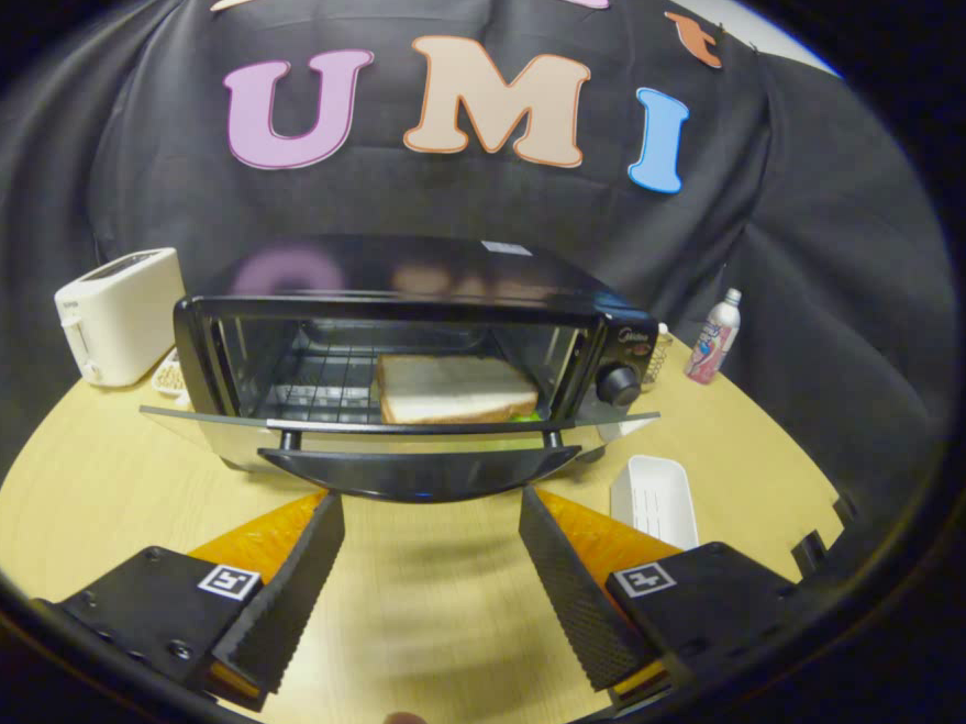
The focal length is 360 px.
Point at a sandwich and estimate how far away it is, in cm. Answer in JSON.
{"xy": [454, 388], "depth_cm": 25.0}
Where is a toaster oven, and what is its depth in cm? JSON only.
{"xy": [404, 277], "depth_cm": 22.3}
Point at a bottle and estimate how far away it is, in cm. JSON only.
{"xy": [713, 338], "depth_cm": 45.8}
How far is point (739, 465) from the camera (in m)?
0.314
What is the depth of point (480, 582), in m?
0.211
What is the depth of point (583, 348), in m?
0.221
